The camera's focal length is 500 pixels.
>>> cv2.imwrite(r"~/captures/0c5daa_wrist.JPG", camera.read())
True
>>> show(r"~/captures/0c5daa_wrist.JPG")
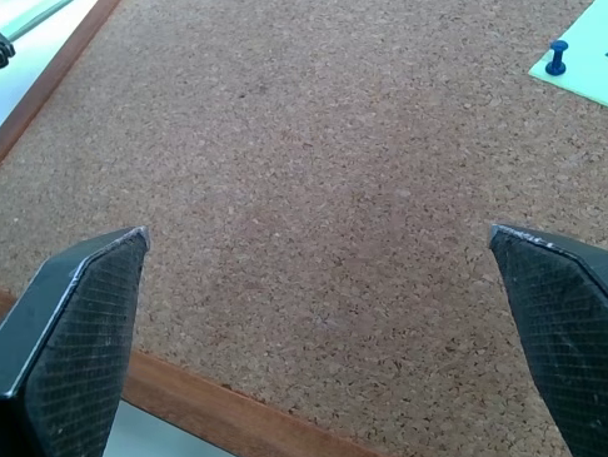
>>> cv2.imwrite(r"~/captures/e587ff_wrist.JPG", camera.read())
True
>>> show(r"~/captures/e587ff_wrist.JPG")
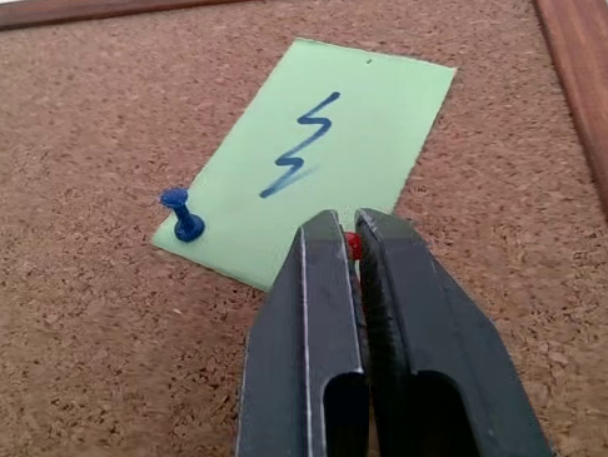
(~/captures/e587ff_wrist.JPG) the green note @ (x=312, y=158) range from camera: 13 cm
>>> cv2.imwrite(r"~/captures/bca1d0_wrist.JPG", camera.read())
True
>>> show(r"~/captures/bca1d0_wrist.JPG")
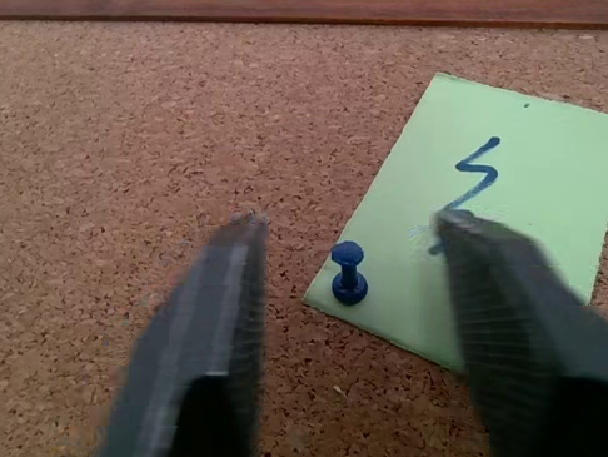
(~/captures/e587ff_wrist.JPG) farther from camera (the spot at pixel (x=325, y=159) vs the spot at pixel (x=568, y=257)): The spot at pixel (x=325, y=159)
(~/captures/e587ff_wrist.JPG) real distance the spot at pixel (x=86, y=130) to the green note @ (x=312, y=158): 7 cm
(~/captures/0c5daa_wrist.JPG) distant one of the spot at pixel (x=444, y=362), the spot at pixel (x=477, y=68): The spot at pixel (x=477, y=68)
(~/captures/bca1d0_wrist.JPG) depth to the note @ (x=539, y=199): 12 cm
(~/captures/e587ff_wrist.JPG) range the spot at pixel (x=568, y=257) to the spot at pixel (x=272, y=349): 7 cm
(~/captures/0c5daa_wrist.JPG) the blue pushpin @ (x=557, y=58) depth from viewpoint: 20 cm
